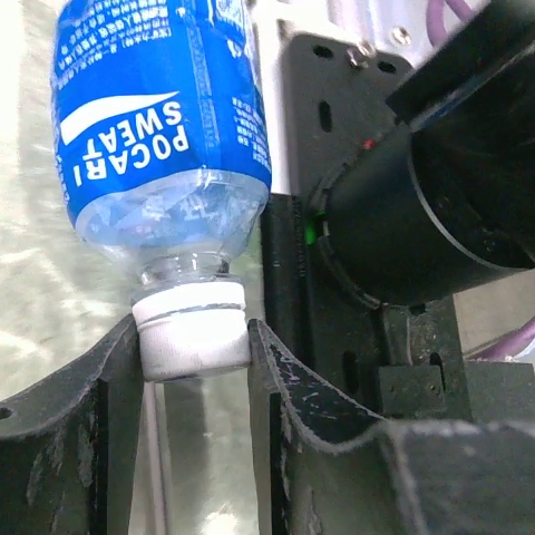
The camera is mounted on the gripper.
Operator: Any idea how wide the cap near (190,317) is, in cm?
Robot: Maybe 2.8 cm.
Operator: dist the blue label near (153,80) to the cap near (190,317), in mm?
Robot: About 60 mm apart.
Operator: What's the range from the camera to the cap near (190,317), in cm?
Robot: It's roughly 12.2 cm from the lens.
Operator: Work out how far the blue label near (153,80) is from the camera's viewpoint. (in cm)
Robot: Close to 12.1 cm.
